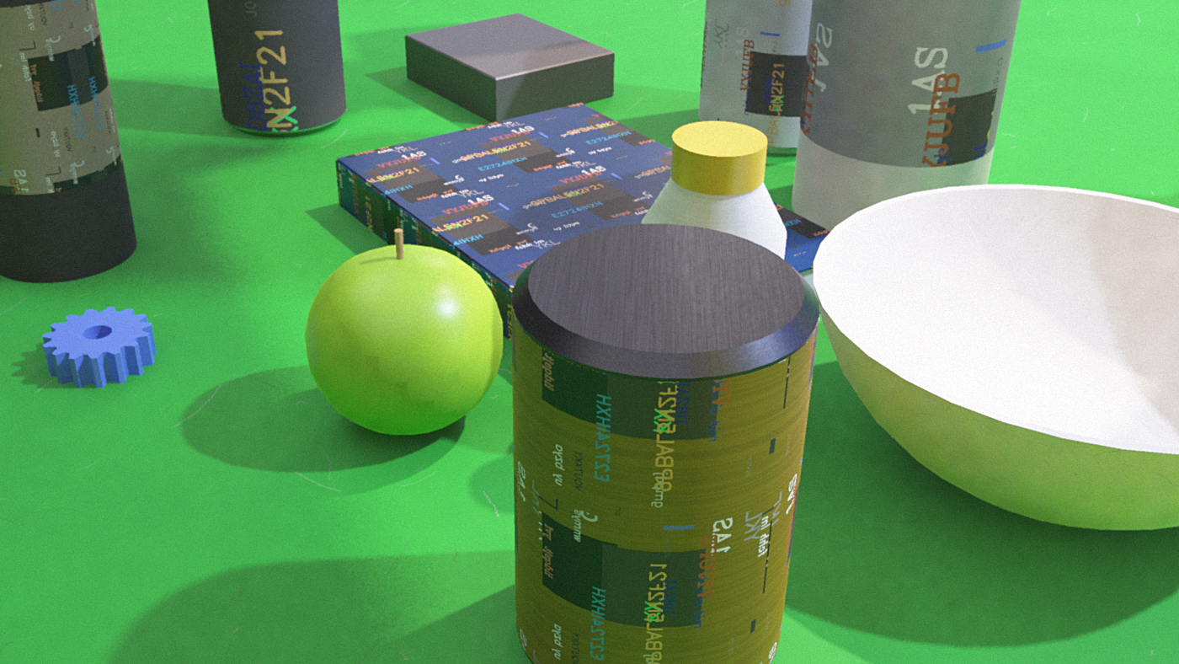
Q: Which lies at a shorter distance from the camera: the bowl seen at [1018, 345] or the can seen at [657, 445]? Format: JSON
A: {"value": "can"}
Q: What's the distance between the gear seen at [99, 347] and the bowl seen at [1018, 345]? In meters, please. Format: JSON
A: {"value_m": 0.34}
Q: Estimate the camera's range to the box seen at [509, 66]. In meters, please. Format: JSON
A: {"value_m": 0.70}
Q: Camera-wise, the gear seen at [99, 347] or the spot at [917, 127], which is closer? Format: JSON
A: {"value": "gear seen at [99, 347]"}
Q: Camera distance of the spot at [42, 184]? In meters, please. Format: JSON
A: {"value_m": 0.51}
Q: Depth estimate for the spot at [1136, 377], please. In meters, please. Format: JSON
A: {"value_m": 0.47}
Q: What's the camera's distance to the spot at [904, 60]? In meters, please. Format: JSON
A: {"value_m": 0.53}
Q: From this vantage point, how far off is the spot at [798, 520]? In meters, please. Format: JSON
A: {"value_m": 0.41}
